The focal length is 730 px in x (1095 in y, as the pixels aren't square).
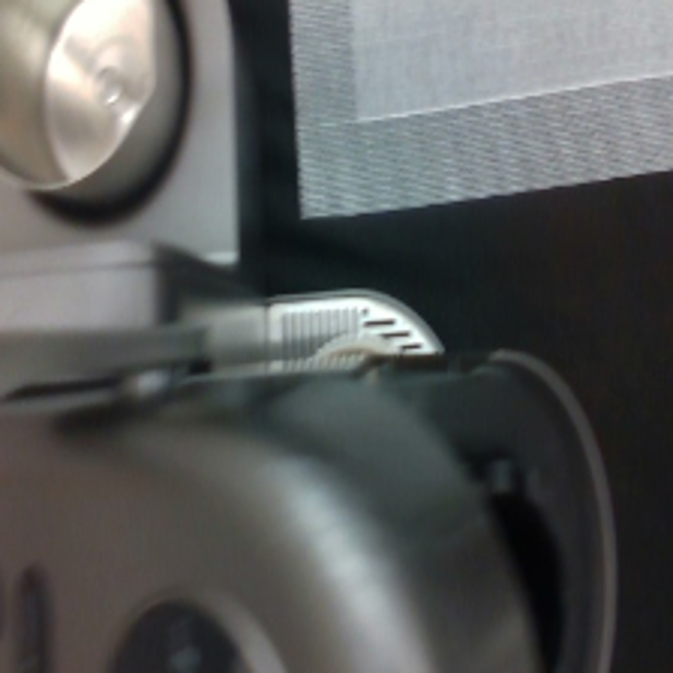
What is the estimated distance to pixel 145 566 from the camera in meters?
0.150

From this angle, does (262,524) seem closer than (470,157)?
Yes

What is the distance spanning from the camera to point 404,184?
498 mm

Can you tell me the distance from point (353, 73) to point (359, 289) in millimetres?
101

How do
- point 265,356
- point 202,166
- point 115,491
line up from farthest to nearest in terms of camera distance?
point 265,356
point 202,166
point 115,491

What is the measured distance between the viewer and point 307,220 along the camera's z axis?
496mm

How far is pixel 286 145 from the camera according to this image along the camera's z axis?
497 millimetres

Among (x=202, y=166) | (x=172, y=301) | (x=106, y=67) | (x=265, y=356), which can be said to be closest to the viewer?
(x=172, y=301)

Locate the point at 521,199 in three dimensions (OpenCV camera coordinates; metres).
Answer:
(0.117, -0.062, 0.496)

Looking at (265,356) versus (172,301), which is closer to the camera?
(172,301)

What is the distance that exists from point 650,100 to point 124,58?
335 millimetres

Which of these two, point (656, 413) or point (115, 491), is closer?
point (115, 491)

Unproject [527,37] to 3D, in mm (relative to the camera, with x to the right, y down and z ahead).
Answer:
(120, -134, 498)

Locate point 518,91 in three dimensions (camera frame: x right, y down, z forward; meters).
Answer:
(0.115, -0.110, 0.498)

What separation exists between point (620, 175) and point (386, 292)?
0.164 metres

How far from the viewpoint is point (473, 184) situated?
497 millimetres

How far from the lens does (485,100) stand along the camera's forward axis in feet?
1.634

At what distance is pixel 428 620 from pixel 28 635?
9.6 cm

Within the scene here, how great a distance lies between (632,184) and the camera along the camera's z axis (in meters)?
0.495

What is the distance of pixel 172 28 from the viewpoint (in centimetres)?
36.3

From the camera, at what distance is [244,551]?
0.443 feet

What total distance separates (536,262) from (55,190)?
1.002 feet

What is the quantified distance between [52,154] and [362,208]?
193 mm
